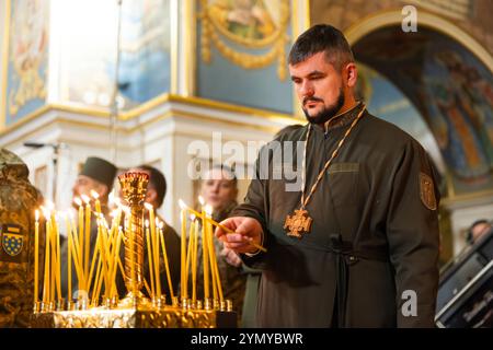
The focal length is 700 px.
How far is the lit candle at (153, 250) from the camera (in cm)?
228.7
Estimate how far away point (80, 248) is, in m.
2.38
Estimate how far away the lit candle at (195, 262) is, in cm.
229.0
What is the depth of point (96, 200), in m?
2.28
